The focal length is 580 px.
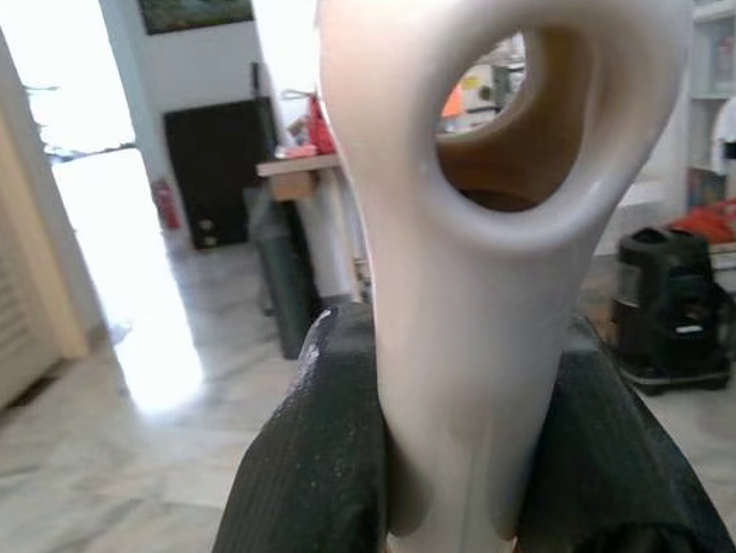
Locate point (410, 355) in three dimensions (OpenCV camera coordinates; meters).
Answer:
(0.004, 0.008, 0.059)

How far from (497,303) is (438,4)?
2.7 cm

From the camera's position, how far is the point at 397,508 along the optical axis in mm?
73

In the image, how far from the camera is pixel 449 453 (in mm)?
64

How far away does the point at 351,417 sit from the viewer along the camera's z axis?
0.220 ft

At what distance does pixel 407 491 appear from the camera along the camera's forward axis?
7.0 centimetres

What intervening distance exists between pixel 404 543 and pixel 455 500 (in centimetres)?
1.3

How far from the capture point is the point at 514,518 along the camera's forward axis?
7.3 cm

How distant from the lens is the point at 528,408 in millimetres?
62

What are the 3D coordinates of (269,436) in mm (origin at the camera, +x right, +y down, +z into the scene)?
(-12, 19, 70)

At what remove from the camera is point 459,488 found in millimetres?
67

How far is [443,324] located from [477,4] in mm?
29

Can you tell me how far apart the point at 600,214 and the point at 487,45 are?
0.020 metres

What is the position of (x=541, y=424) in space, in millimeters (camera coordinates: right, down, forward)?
(20, 17, 66)

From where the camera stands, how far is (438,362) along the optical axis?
0.190 feet

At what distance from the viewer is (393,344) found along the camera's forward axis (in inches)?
2.37
